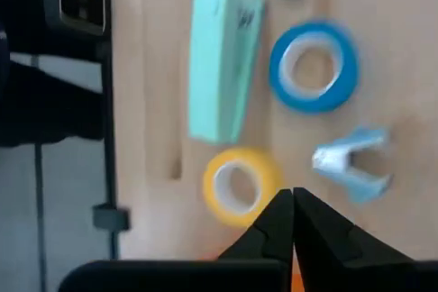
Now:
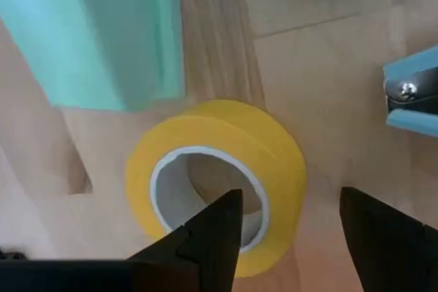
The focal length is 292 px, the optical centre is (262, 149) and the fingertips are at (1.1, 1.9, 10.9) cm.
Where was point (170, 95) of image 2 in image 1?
[232, 141]
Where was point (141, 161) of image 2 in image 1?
[212, 166]
